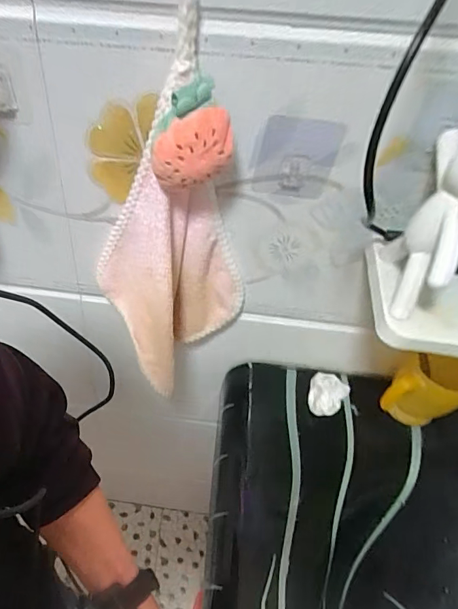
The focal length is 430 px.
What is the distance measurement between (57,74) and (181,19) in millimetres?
113

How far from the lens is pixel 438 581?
0.560m

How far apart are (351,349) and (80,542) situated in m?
0.442

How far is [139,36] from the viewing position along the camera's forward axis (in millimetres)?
386

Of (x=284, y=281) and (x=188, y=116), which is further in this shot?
(x=284, y=281)

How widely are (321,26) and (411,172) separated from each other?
146 millimetres

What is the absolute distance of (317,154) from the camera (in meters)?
0.450

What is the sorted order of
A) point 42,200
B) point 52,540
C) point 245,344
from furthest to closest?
point 245,344 > point 42,200 > point 52,540

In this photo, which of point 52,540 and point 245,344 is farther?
point 245,344

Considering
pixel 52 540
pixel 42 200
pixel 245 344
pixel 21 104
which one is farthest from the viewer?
pixel 245 344

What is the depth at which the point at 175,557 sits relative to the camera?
3.624ft

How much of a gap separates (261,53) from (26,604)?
515 mm

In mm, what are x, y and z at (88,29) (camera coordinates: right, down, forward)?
(-117, -200, 382)

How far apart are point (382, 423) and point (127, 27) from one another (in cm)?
53.4

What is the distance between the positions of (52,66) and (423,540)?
2.248ft

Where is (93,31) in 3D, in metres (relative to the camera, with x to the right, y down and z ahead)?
(-0.114, -0.199, 0.383)

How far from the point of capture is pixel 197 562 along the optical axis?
109.8 cm

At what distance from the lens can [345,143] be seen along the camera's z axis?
0.446 metres

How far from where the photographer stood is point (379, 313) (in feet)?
1.436

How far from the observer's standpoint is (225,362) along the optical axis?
0.668m

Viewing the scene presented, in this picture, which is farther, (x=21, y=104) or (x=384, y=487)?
(x=384, y=487)

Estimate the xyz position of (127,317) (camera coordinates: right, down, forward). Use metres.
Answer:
(-0.139, 0.025, 0.562)

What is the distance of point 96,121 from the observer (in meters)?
0.432
